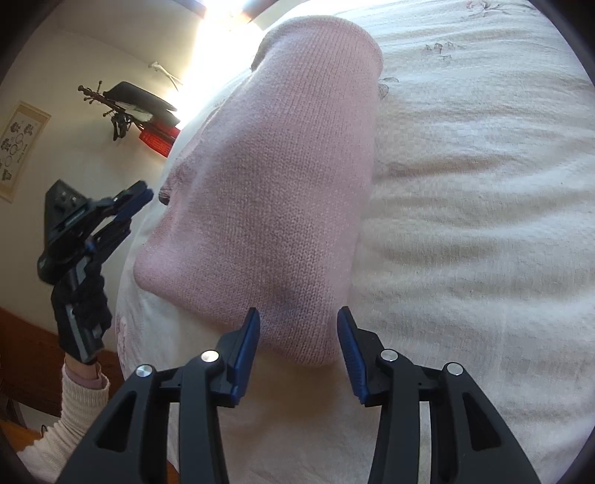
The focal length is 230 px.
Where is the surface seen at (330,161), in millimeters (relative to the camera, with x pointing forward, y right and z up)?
(128, 20, 55)

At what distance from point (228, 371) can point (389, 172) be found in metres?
0.160

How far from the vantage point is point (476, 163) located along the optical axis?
11.0 centimetres

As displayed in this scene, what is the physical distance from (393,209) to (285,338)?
0.358ft

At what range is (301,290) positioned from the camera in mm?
118

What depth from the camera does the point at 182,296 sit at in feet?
0.477

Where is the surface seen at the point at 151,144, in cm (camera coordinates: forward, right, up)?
(155.1, -129.4, 96.7)

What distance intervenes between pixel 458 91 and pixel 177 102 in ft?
8.336

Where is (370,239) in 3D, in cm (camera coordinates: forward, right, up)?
(15.0, 5.0, 1.0)

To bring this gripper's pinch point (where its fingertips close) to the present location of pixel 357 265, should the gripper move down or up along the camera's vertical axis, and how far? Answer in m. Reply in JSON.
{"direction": "up", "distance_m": 0.028}

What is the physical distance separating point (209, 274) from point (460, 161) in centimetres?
18.5

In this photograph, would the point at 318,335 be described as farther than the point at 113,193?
No

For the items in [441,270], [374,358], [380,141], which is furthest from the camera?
[380,141]

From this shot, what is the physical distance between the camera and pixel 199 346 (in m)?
0.192

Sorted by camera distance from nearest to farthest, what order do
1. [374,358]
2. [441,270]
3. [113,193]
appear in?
[374,358], [441,270], [113,193]

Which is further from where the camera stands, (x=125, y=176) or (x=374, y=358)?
(x=125, y=176)

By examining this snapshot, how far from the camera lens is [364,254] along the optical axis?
15.0 centimetres

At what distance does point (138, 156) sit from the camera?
1.586 meters

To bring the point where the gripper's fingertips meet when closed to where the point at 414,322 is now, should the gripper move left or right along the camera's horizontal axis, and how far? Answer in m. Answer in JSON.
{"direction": "right", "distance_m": 0.067}

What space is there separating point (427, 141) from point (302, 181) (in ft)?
0.347

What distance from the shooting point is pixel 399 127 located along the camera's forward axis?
15.3cm

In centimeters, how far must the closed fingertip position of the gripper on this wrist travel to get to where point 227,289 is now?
4.6

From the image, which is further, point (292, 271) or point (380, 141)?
point (380, 141)

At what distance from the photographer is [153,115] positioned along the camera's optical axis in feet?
4.339

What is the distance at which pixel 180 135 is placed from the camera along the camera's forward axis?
1.790ft

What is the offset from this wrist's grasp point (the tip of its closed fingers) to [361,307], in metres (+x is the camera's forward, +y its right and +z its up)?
(0.011, 0.040, 0.002)

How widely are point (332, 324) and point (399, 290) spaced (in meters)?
0.047
